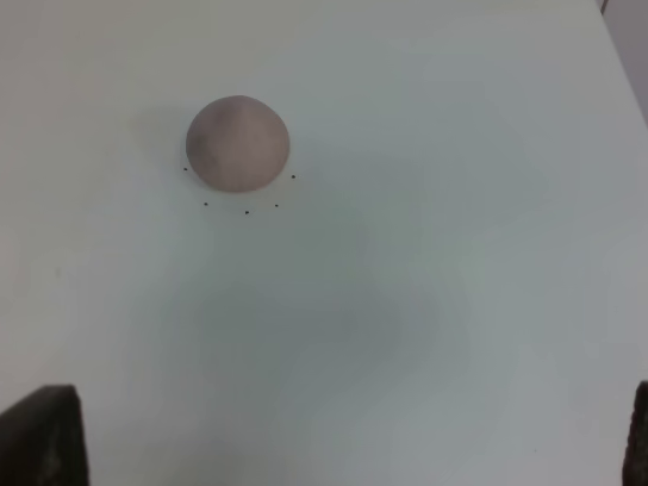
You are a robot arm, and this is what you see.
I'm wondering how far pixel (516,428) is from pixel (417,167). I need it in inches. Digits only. 8.1
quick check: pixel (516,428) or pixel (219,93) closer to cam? pixel (516,428)
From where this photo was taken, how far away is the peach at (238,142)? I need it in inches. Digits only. 18.2
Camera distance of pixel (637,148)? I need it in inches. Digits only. 20.8
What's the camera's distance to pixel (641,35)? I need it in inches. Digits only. 27.9
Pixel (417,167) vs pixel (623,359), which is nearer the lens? pixel (623,359)
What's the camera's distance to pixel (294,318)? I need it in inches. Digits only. 17.1
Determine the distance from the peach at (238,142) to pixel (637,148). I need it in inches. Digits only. 11.5
